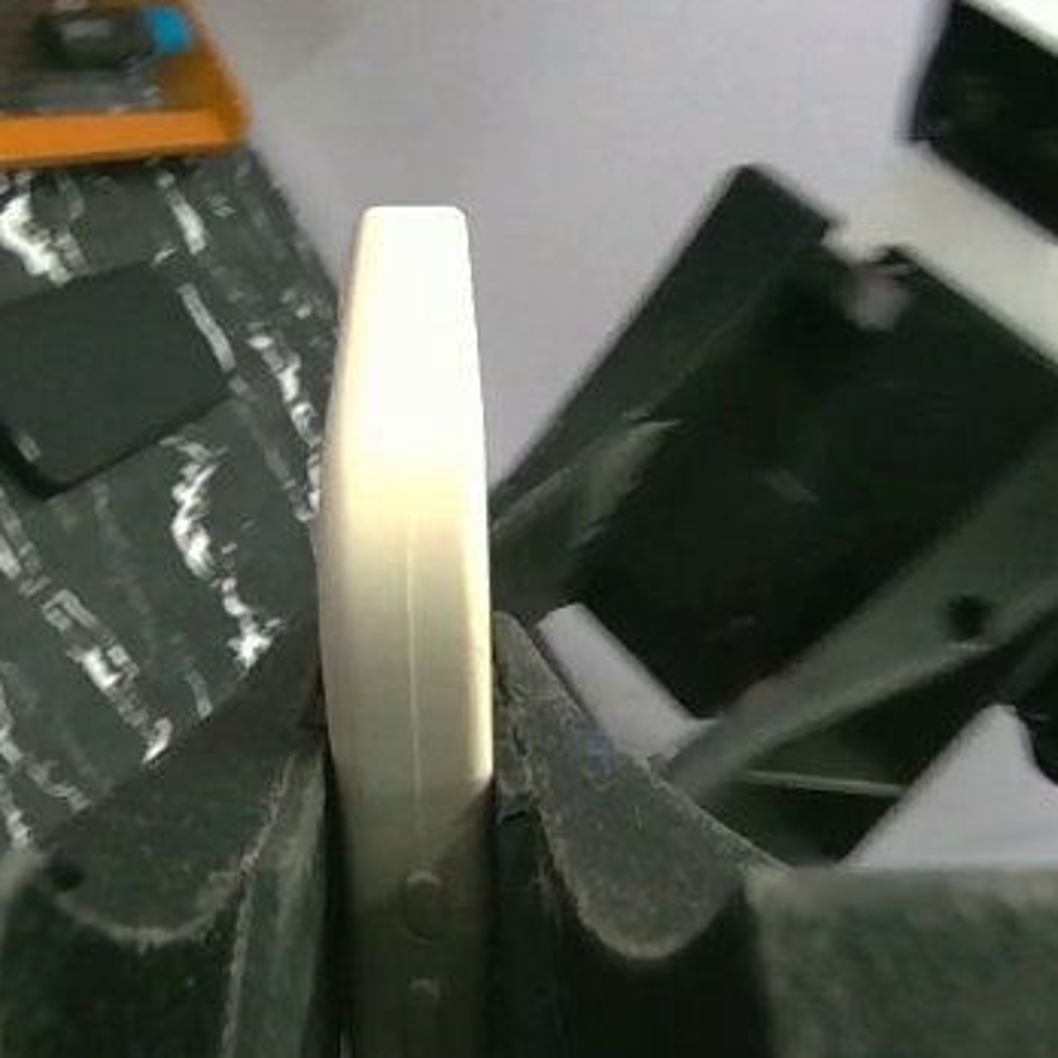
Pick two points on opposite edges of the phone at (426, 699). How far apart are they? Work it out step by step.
True size ≈ 1.2 cm
Endpoints: (325, 703), (489, 698)
Size in the image = √((489 − 325)² + (703 − 698)²) = 164 px
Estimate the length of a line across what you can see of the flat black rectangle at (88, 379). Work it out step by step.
True size ≈ 7.8 cm
Endpoints: (40, 292), (130, 454)
Size in the image = √((130 − 40)² + (454 − 292)²) = 185 px
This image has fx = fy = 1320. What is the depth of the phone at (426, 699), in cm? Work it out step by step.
Depth = focal length × true size / size in the image = 1320 × 1.2 / 164 = 9.7 cm
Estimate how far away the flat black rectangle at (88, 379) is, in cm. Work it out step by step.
Depth = focal length × true size / size in the image = 1320 × 7.8 / 185 = 55.7 cm
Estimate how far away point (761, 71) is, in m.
0.697
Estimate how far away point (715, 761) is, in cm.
20.7
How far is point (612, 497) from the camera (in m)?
0.255
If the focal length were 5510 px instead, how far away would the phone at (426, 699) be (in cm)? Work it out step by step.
Depth = focal length × true size / size in the image = 5510 × 1.2 / 164 = 40.3 cm
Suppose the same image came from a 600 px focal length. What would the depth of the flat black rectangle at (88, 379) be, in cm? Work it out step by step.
Depth = focal length × true size / size in the image = 600 × 7.8 / 185 = 25.3 cm
